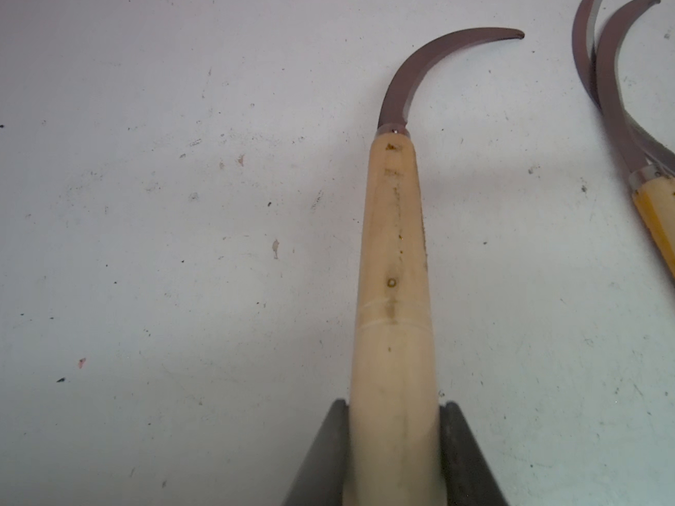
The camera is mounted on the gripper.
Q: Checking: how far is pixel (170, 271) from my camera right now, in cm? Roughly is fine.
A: Approximately 21 cm.
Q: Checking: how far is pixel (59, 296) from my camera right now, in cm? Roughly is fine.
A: Approximately 22 cm.
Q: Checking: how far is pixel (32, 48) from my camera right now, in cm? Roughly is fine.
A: Approximately 30 cm.
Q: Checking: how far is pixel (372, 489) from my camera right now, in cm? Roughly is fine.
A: Approximately 7 cm.
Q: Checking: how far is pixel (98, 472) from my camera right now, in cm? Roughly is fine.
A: Approximately 18 cm.
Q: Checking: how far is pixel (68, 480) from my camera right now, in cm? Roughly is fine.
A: Approximately 19 cm.
